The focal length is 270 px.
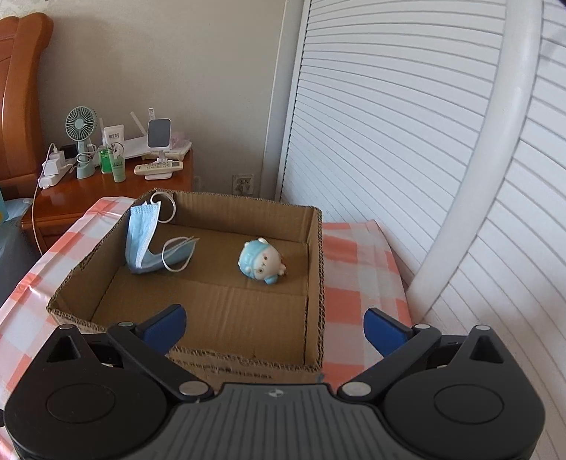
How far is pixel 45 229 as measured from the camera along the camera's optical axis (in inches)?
19.33

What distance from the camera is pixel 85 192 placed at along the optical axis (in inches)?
23.10

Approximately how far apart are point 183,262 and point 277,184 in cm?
78.4

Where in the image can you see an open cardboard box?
[315, 287]

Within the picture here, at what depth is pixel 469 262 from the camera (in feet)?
0.901

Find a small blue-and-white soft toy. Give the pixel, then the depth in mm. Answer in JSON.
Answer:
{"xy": [261, 263], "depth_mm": 319}

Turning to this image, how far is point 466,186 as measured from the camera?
0.270 m

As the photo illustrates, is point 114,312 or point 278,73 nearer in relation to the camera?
point 114,312

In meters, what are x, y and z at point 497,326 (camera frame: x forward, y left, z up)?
(0.226, -0.242, -0.103)

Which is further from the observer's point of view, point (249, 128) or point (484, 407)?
point (249, 128)

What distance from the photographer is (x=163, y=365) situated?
2.45 inches

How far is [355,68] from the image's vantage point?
1.697 feet

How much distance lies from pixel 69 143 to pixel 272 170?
2.593 feet

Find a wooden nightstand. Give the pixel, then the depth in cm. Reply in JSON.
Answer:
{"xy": [111, 190], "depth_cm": 60.5}

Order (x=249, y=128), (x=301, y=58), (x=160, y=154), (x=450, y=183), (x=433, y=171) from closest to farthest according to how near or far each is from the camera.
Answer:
(x=450, y=183) < (x=433, y=171) < (x=160, y=154) < (x=301, y=58) < (x=249, y=128)

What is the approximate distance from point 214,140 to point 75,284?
0.818m

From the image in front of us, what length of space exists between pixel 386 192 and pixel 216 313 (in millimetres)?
363

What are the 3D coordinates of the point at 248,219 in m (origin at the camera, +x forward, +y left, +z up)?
(0.401, 0.050, 0.016)

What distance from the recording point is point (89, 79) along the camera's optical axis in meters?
0.648

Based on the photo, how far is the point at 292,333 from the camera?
0.903 feet

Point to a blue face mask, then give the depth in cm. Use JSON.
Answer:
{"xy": [142, 237], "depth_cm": 29.8}
